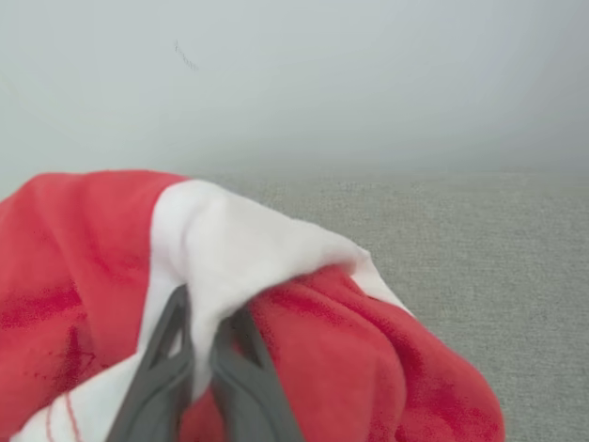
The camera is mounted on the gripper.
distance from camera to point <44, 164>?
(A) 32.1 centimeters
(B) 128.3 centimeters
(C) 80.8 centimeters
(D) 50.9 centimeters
D
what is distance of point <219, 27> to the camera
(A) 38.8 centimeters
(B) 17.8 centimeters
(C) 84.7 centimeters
A
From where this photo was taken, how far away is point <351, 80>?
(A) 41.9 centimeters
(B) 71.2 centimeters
A
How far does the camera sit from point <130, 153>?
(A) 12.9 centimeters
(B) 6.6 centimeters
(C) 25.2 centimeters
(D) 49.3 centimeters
D
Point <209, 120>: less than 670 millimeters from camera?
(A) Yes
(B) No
A
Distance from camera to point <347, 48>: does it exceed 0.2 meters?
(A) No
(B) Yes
B
